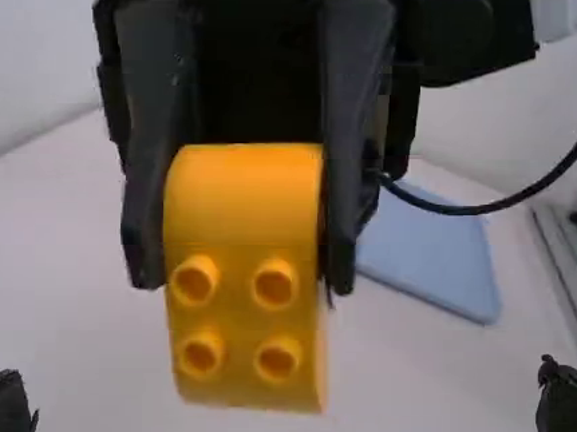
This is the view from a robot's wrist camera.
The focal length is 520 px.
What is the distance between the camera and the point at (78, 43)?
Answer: 643 mm, roughly.
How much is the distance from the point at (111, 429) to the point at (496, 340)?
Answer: About 407 mm apart.
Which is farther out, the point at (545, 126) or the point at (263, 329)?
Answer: That's the point at (545, 126).
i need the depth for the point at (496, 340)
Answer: 567 mm, roughly.
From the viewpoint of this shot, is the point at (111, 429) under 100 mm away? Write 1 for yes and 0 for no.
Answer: 0
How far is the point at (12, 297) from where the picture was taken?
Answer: That's 412 mm.
